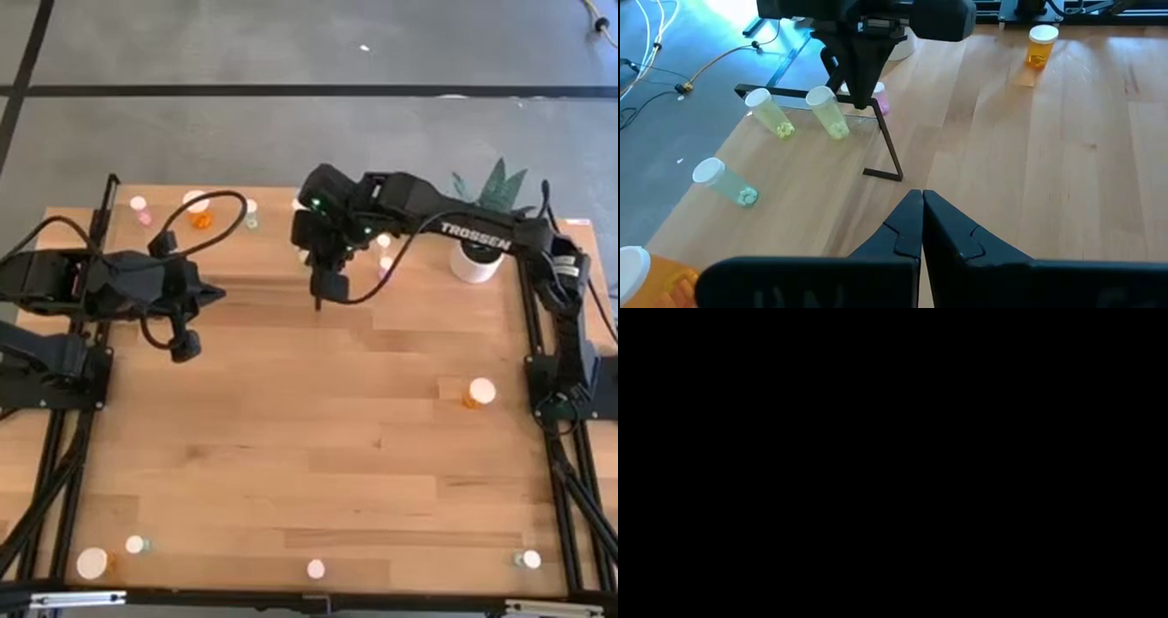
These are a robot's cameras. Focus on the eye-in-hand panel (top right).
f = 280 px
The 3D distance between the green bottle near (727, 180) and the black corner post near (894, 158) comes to 20.1cm.
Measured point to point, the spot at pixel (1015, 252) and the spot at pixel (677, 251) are 33.9cm apart.
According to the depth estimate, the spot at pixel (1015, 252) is 6.0cm from the camera.
